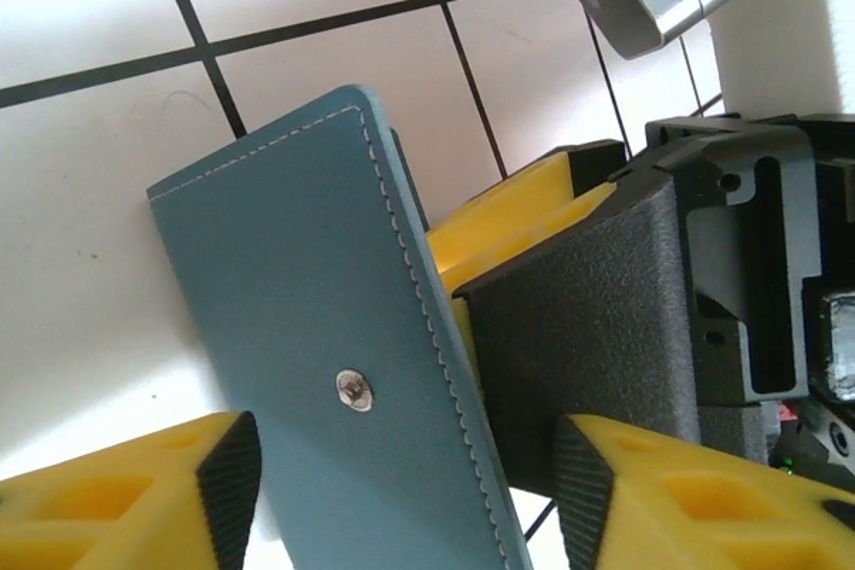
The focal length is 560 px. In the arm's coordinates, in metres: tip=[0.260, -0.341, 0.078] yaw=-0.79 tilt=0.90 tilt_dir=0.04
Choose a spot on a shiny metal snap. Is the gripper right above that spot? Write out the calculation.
Shiny metal snap: at (354, 391)
Where the gripper would land: (230, 395)
Offset right in the image ≈ -0.003 m
Offset up in the image ≈ 0.007 m
Image right, in the arm's axes = (cos(yaw), sin(yaw)) = (cos(-0.79), sin(-0.79)) = (0.704, -0.710)
Image up, in the arm's axes = (-sin(yaw), cos(yaw)) = (0.710, 0.704)
Move = offset right × image right + offset up × image up = -0.003 × (0.704, -0.710) + 0.007 × (0.710, 0.704) = (0.003, 0.007) m
Goal = tip + move = (0.260, -0.341) + (0.003, 0.007) = (0.263, -0.334) m
Distance to move = √(0.003² + 0.007²) = 0.008 m
Lined up (within 0.02 m)? 0.008 < 0.02, so yes
